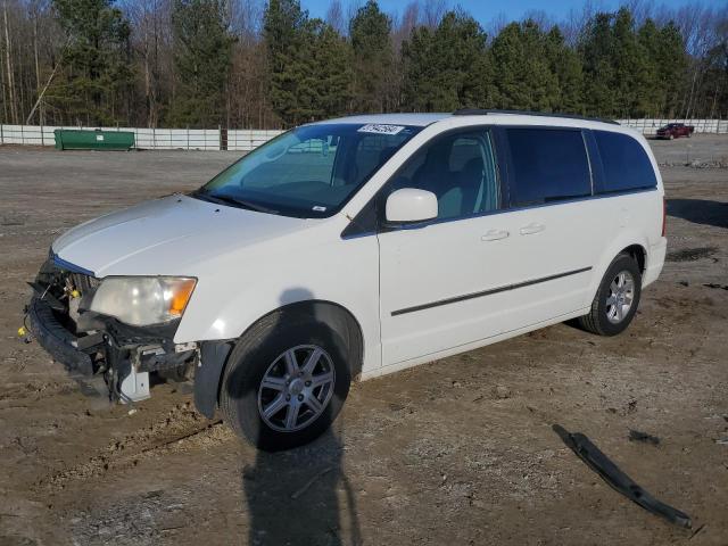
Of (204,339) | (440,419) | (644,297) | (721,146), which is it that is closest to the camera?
(204,339)

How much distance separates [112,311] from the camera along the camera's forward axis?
10.8 ft

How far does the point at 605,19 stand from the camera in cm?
7500

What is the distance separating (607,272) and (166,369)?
3735mm

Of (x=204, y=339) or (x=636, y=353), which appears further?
(x=636, y=353)

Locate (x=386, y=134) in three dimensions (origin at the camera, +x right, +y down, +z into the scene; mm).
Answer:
(145, -902, 4301)

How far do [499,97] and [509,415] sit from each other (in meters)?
64.0

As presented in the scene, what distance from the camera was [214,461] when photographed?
11.7 ft

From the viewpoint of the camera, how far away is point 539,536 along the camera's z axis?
120 inches

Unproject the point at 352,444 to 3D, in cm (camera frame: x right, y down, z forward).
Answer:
(-7, 99, 380)

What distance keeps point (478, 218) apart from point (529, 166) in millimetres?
732

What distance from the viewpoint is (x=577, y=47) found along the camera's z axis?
3095 inches

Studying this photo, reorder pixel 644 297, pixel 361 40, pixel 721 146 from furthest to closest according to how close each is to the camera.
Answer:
pixel 361 40, pixel 721 146, pixel 644 297

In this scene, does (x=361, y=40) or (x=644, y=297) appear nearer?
(x=644, y=297)

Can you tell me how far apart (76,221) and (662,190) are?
366 inches

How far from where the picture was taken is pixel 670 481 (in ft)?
11.5

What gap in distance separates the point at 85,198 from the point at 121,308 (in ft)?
42.1

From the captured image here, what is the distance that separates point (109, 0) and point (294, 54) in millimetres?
14673

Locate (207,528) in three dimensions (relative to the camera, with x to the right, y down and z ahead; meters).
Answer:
(-0.71, 1.17, 3.01)

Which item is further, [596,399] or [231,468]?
[596,399]

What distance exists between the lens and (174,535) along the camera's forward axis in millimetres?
2951

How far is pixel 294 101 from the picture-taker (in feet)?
182

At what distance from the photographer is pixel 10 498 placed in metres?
3.16
